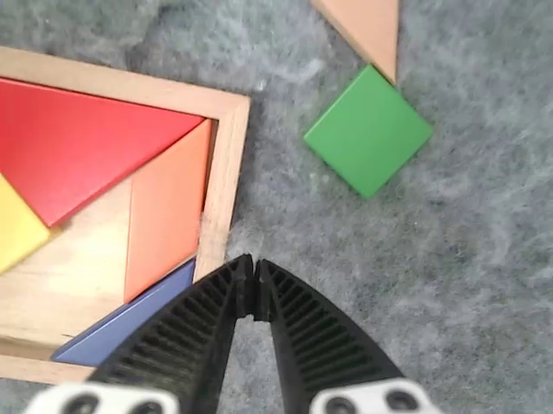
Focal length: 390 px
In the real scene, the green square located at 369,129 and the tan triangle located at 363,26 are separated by 3.6 cm, point to point.
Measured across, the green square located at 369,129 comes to 3.6 cm.
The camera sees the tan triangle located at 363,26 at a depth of 13.8 cm.
